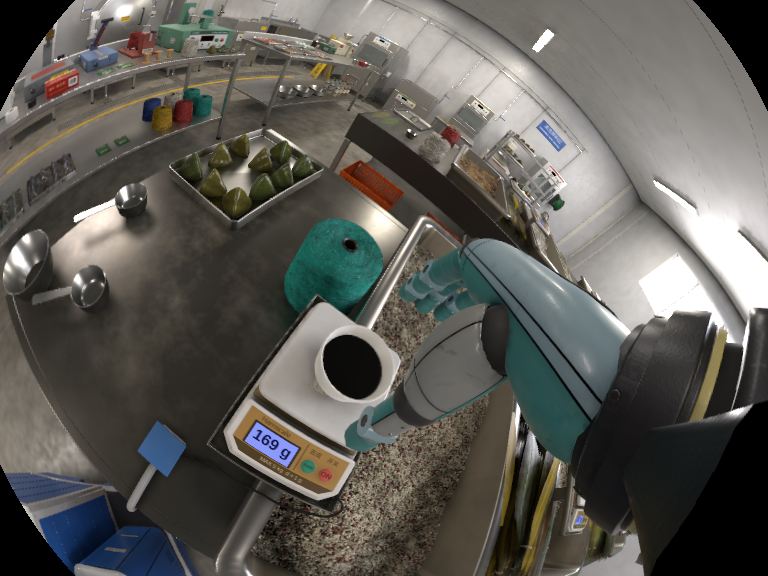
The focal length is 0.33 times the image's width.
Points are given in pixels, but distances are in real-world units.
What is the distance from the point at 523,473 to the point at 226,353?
0.692m

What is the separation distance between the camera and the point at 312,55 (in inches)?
69.72

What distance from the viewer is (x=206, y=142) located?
1579mm

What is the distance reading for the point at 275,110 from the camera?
2.380 metres

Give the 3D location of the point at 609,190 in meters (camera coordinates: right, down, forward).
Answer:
(4.986, -2.156, 3.764)

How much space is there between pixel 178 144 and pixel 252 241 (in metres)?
2.001

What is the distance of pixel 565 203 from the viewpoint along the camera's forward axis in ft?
14.658

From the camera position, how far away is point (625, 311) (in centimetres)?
295.1

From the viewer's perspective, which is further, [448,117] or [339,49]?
[448,117]

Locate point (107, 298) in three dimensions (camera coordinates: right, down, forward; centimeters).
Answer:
(-50.6, 1.9, 26.6)

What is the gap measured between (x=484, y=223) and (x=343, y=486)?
161.2cm

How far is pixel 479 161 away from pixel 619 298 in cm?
378.0

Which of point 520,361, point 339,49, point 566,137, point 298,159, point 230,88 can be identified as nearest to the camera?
point 520,361

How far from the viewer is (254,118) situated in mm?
2089

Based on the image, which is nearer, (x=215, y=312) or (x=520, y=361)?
(x=520, y=361)

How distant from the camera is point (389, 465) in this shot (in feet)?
1.414

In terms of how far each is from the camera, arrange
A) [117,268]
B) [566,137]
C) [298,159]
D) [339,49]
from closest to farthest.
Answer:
[117,268] < [298,159] < [339,49] < [566,137]

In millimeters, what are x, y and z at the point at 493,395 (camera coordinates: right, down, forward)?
(322, 316, 656)

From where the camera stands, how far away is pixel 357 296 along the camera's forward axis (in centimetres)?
47.6

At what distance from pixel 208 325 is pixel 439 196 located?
58.63 inches

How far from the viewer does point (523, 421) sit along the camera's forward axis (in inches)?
25.95

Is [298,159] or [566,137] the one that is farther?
[566,137]

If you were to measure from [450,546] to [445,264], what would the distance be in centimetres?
65.7
